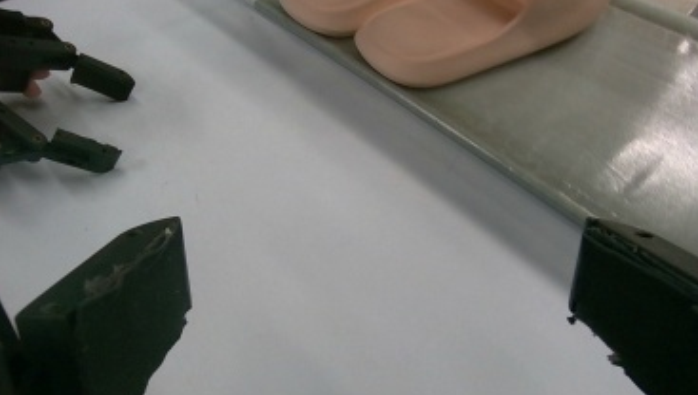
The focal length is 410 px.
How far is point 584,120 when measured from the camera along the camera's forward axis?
0.31m

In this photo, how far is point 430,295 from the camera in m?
0.24

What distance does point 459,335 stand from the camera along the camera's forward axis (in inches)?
8.86

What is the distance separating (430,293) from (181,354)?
14.2cm

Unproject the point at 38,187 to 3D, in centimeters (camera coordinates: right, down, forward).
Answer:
(-21.4, -0.7, 28.0)

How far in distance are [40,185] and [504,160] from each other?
0.32 metres

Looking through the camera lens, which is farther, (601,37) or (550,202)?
(601,37)

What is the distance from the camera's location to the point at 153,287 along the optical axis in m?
0.07

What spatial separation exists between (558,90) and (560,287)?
6.69 inches

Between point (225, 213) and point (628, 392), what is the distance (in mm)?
248

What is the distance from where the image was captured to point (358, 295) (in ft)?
0.78

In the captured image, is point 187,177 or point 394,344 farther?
point 187,177

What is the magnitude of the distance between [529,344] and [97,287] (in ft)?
0.72

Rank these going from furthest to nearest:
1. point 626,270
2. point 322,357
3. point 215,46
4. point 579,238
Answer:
point 215,46
point 579,238
point 322,357
point 626,270

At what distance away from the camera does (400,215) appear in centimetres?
26.9

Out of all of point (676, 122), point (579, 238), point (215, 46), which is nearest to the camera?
point (579, 238)

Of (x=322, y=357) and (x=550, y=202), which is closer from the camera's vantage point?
(x=322, y=357)

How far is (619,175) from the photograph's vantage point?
0.930ft

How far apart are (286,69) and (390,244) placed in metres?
0.18

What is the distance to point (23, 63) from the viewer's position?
274 mm

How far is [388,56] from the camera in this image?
12.40 inches

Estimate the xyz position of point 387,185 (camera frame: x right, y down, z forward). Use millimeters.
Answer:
(26, -8, 282)

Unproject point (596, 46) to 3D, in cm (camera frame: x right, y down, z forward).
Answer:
(21.2, -13.0, 36.0)
